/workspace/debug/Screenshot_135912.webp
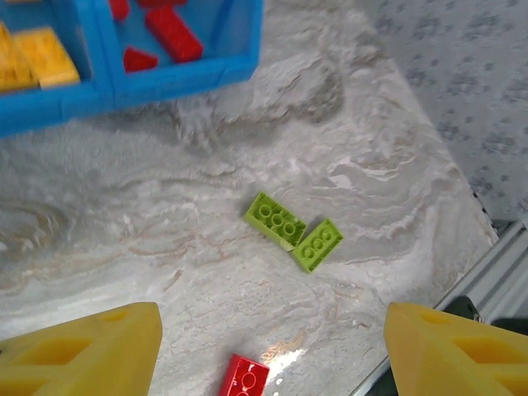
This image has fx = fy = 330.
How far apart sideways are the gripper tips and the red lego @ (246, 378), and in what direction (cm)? 2.2 left
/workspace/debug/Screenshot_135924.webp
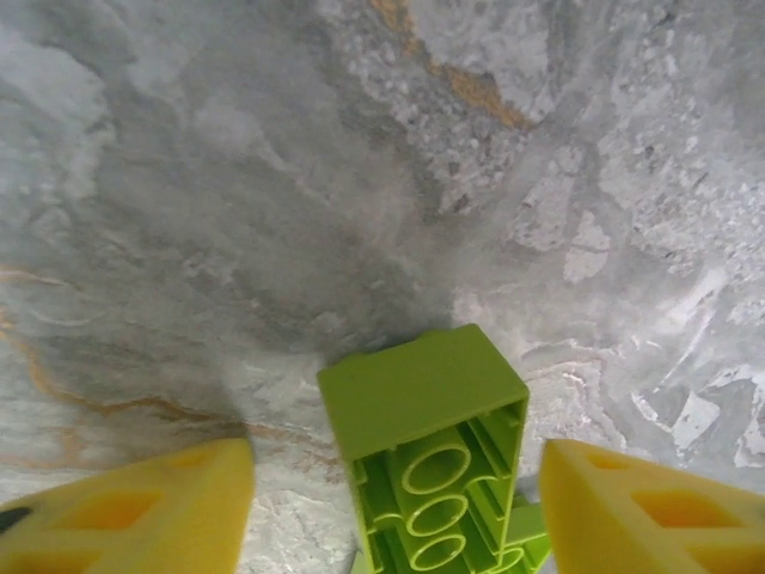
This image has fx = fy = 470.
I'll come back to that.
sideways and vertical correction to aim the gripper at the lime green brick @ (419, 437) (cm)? 0.4 right, 2.0 up
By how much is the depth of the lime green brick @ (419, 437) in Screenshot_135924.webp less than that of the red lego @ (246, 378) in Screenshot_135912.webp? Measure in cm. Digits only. 21.2
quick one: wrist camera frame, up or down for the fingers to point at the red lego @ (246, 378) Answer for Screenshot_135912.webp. down
